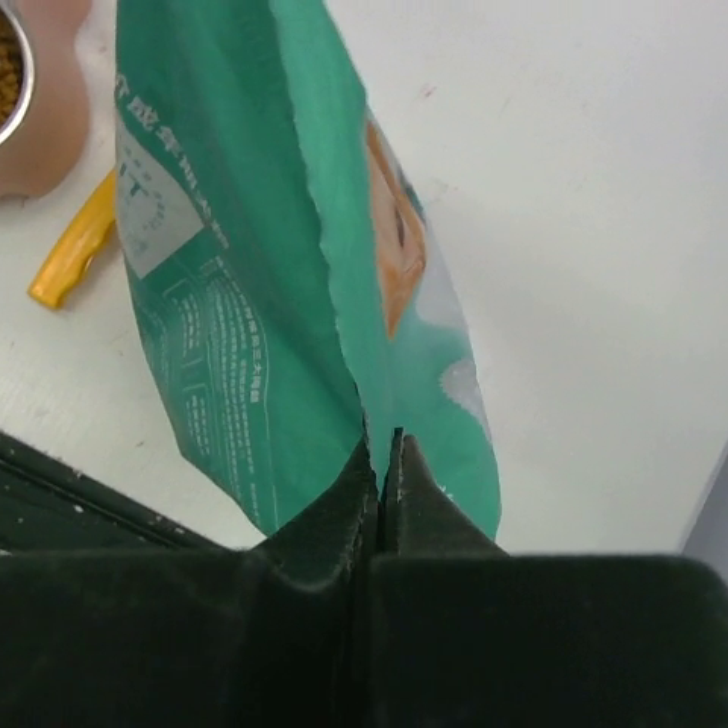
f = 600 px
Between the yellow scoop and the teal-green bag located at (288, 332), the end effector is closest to the teal-green bag.
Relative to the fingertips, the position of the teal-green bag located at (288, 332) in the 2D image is higher.
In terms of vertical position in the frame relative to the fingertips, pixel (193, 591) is further down.
